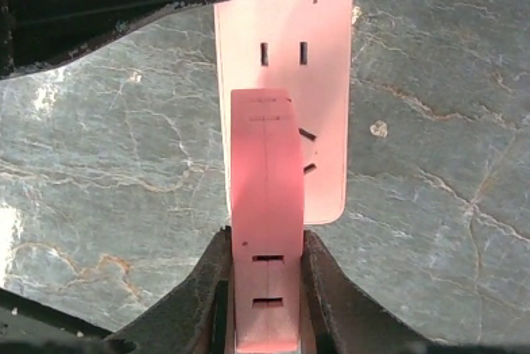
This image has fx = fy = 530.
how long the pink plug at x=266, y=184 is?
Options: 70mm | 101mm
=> 70mm
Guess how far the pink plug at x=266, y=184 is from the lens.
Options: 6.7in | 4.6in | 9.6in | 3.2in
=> 4.6in
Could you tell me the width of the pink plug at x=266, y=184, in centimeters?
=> 1.6cm
